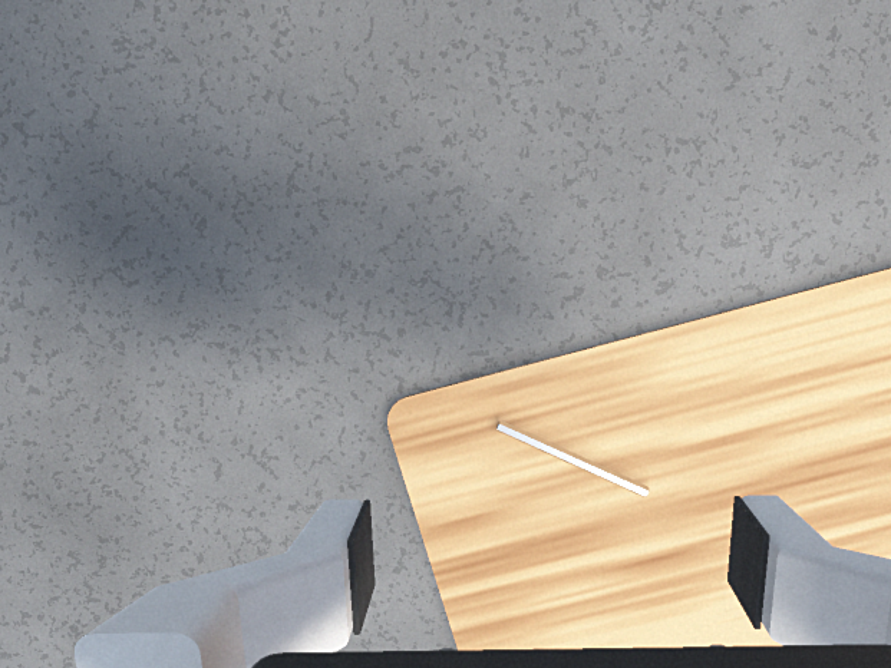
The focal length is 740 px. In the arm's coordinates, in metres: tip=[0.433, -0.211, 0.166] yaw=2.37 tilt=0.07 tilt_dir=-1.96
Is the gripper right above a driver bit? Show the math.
Driver bit: at (573, 459)
Spot straight below the gripper: (540, 423)
Offset right in the image ≈ 0.010 m
Offset up in the image ≈ -0.011 m
Image right, in the arm's axes = (cos(yaw), sin(yaw)) = (cos(2.37), sin(2.37)) = (-0.717, 0.697)
Image up, in the arm's axes = (-sin(yaw), cos(yaw)) = (-0.697, -0.717)
Move = offset right · image right + offset up · image up = 0.010 · (-0.717, 0.697) + (-0.011) · (-0.697, -0.717) = (0.000, 0.015) m
Goal = tip + move = (0.433, -0.211) + (0.000, 0.015) = (0.433, -0.196) m
Distance to move = √(0.000² + 0.015²) = 0.015 m
Lined up (within 0.02 m)? 0.015 < 0.02, so yes
